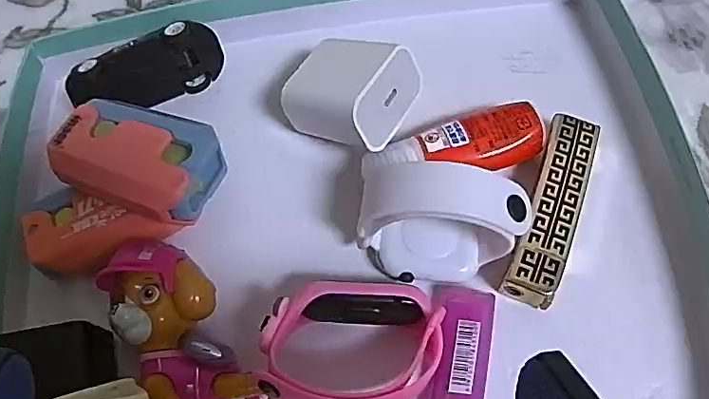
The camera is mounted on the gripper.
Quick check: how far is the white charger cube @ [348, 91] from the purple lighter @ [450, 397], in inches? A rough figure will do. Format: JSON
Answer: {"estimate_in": 5}
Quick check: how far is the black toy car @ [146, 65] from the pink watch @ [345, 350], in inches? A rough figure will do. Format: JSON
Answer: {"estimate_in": 6}
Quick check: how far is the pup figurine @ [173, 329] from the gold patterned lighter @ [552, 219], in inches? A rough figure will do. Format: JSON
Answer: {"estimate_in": 6}
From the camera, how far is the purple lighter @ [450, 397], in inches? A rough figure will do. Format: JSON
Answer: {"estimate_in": 7}
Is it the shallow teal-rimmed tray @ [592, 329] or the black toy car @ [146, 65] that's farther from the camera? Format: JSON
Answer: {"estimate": "black toy car"}
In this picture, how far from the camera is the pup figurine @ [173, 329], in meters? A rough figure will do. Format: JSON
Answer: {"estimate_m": 0.20}
